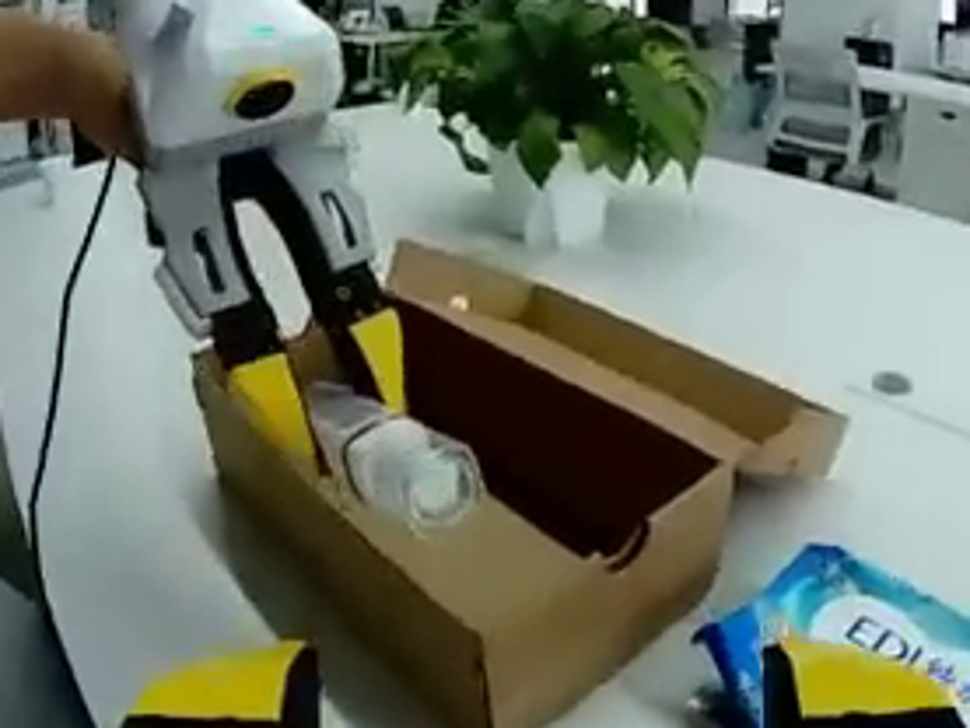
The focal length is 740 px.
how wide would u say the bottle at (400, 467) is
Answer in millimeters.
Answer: 30 mm.
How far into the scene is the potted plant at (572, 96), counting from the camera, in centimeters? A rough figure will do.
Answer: 76 cm.
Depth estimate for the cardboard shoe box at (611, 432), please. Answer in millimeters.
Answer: 383 mm.
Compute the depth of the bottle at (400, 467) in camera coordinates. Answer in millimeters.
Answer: 215 mm.
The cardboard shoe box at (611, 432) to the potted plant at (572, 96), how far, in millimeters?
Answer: 482 mm.
